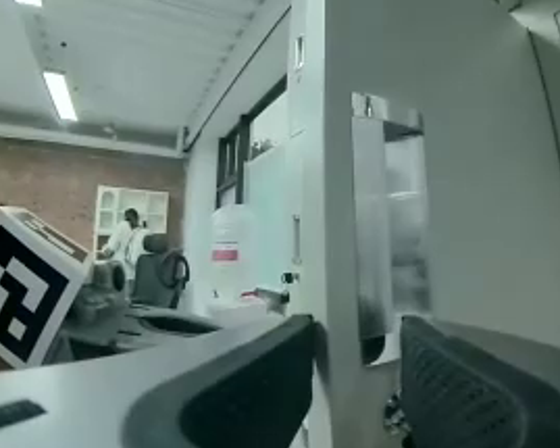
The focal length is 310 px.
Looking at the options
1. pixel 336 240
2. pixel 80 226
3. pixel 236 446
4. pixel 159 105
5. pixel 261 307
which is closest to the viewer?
pixel 236 446

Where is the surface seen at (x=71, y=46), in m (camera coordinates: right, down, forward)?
(-2.082, -1.560, 2.569)

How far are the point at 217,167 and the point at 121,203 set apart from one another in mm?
1533

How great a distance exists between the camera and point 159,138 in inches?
188.77

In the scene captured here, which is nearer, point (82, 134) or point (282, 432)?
point (282, 432)

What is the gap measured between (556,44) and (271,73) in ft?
9.056

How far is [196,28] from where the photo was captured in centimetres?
239.5

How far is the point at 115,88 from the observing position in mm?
3421

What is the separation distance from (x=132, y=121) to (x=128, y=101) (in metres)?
0.758

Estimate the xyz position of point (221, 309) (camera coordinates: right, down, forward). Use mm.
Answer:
(-307, 444, 1689)

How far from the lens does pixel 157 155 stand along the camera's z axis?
4879 millimetres

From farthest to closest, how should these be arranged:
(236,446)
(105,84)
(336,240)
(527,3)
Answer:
(105,84)
(527,3)
(336,240)
(236,446)

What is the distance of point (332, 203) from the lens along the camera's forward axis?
112 mm

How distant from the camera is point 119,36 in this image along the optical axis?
8.097ft

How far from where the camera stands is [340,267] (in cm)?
11.3

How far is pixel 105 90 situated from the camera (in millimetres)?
3460

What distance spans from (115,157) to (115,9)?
282.8 centimetres

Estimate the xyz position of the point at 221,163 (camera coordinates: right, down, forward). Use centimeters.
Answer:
(-83.3, -82.8, 444.0)

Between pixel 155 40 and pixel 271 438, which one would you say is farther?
pixel 155 40

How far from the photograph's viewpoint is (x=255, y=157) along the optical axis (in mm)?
3320

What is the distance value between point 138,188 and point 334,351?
5.133 metres

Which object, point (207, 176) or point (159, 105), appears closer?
point (159, 105)

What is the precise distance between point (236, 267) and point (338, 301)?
1.685 metres
